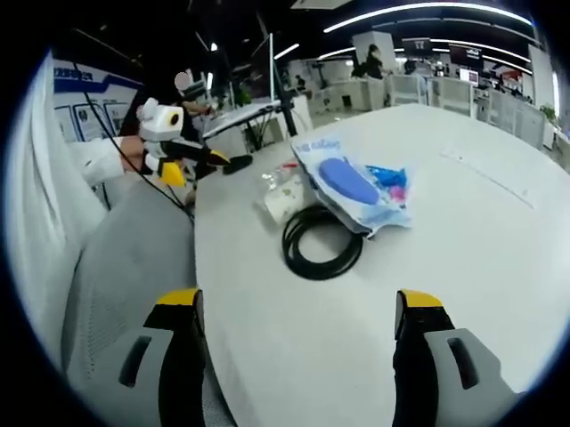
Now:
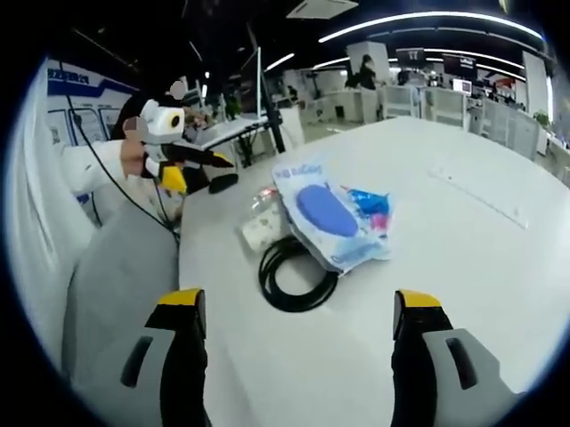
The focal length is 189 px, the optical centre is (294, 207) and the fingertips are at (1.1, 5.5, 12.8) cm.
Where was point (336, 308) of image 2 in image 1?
[362, 274]
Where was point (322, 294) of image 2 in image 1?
[348, 260]
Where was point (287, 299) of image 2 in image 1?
[311, 267]
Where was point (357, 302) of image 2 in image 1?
[383, 267]
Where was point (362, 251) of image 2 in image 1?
[386, 215]
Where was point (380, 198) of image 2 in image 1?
[397, 173]
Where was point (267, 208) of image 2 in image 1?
[289, 180]
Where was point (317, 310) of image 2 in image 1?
[343, 277]
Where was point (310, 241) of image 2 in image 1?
[337, 204]
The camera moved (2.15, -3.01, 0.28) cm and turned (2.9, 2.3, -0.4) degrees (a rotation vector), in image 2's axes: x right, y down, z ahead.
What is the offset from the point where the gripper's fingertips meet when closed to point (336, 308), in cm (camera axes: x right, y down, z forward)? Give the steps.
Same point in image 1: (362, 274)
Lens distortion: too large to triangulate
Depth by eye ≈ 19.5 cm
Right of the camera ≈ 4.8 cm
Down from the camera ≈ 11.7 cm
From the fingertips = (right, down, depth) − fingertips = (4.8, 11.7, 19.5) − (1.1, 5.5, 12.8) = (3.7, 6.2, 6.7) cm
Between the fingers? no
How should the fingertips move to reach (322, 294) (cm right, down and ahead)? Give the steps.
Same point in image 1: (348, 260)
Lens distortion: too large to triangulate
Depth by eye ≈ 20.6 cm
Right of the camera ≈ 3.3 cm
Down from the camera ≈ 10.2 cm
From the fingertips = (right, down, depth) − fingertips = (3.3, 10.2, 20.6) − (1.1, 5.5, 12.8) = (2.2, 4.7, 7.8) cm
Between the fingers? no
